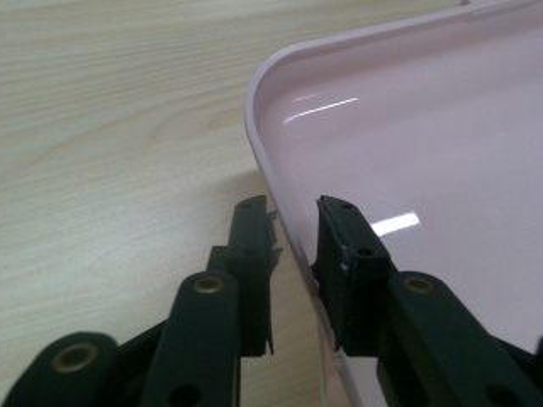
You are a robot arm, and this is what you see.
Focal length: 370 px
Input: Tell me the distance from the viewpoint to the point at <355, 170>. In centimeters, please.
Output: It's roughly 16.6 cm from the lens.
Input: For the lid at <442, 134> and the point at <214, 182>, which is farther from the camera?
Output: The point at <214, 182>, by depth.
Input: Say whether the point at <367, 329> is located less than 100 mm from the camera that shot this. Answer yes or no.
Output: Yes.
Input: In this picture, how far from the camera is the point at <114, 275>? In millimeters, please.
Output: The camera is 193 mm from the point at <114, 275>.
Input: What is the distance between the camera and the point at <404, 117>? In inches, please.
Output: 6.8 in from the camera.
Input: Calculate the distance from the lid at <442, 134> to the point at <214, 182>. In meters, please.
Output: Roughly 0.120 m in a straight line.
